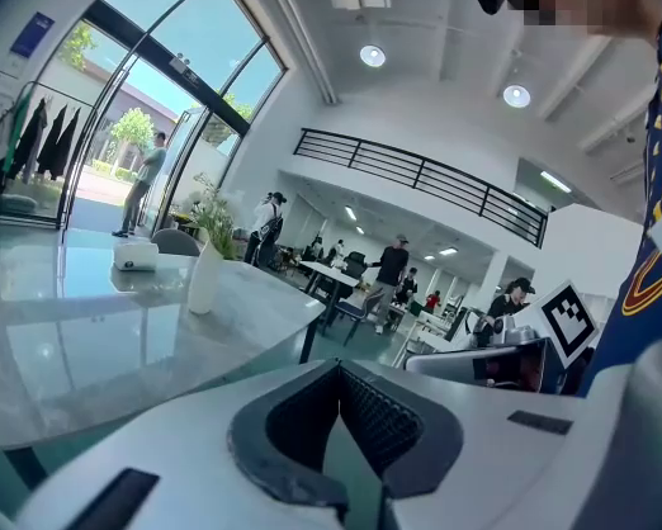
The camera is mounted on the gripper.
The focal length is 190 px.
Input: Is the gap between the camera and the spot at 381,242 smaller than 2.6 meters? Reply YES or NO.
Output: NO
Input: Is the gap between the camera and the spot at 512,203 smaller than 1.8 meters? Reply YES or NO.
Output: NO
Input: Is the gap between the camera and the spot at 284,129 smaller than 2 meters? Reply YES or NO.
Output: NO
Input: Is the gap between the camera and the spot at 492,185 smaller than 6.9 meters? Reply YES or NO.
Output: YES
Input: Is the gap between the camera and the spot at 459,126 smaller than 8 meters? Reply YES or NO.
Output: YES
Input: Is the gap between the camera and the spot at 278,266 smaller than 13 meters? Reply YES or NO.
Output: YES
